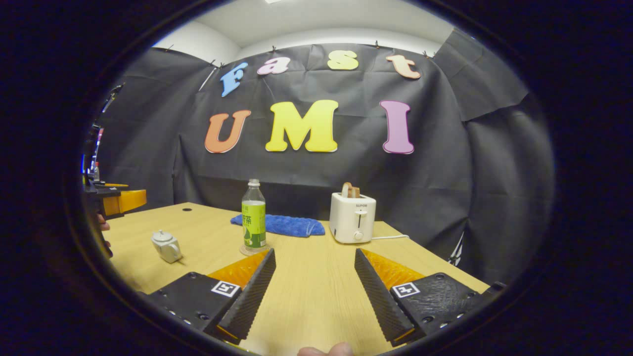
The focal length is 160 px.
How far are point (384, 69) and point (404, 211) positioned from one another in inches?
37.21

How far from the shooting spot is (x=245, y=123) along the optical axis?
29.10 inches

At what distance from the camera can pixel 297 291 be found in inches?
8.80

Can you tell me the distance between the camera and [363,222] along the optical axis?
43.9 centimetres

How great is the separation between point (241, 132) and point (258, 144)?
14.9 centimetres

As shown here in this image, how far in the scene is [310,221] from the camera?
62.3cm

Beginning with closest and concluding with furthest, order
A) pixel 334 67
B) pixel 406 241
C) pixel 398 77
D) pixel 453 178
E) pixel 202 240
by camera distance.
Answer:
pixel 202 240 → pixel 406 241 → pixel 453 178 → pixel 398 77 → pixel 334 67

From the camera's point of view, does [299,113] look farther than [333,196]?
Yes

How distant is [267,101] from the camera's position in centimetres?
74.6

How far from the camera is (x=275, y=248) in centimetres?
40.0

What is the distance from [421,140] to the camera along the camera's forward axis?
59.2cm

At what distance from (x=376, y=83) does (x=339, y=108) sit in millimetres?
307

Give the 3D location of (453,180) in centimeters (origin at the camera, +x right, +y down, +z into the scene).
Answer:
(63.6, -1.0, 54.4)

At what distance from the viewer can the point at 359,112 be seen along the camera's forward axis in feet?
2.163

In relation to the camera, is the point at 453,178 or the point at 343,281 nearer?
the point at 343,281

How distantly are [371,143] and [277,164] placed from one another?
0.429 metres

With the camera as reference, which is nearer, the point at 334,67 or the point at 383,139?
the point at 383,139

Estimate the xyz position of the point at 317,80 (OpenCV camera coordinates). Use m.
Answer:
(-0.005, -0.663, 0.735)

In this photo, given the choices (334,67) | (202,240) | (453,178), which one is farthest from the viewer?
(334,67)

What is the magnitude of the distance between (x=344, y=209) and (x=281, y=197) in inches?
13.60

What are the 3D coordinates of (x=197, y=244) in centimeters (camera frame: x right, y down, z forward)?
(-34.5, 20.1, 32.2)

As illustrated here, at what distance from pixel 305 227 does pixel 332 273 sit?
27.1 centimetres

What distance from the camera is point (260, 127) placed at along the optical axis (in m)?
0.726
